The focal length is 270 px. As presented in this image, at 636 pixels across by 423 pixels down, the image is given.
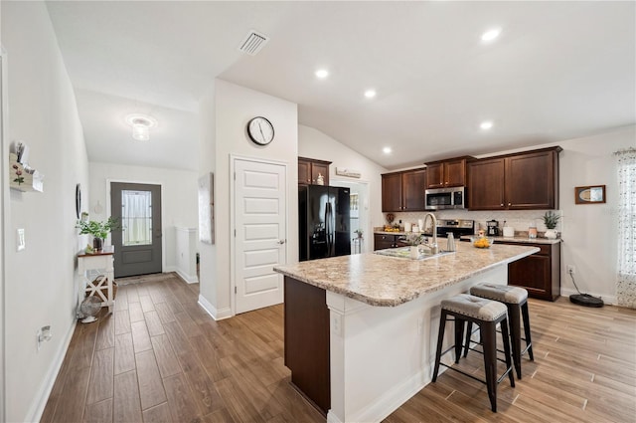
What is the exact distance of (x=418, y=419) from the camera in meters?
1.68

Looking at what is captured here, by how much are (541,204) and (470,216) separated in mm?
1202

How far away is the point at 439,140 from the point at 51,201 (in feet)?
17.3

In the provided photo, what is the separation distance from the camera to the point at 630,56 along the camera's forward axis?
260cm

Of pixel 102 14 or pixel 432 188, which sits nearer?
pixel 102 14

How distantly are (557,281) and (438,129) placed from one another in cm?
300

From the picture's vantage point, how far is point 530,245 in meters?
4.07

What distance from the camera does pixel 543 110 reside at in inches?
142

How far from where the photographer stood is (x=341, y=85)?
3.50 meters

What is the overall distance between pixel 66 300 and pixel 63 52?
2575 mm

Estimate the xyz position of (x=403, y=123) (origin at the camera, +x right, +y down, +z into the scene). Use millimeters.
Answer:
(1454, -1479, 4504)

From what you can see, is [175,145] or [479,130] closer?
[479,130]

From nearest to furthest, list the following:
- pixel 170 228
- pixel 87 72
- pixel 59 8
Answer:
pixel 59 8 < pixel 87 72 < pixel 170 228

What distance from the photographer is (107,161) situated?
18.3 ft

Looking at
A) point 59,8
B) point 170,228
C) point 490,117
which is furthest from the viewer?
point 170,228

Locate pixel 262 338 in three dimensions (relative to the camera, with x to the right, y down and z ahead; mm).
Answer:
(-574, 1323, 2770)

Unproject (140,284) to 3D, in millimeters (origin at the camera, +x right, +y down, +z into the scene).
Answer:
(-3354, 1372, 5035)

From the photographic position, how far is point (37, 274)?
5.99ft

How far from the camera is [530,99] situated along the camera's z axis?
11.3 ft

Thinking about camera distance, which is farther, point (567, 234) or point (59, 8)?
point (567, 234)

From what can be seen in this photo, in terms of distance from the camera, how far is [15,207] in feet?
4.88

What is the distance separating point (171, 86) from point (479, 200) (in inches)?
204

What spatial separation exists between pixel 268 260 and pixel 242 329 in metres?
0.98
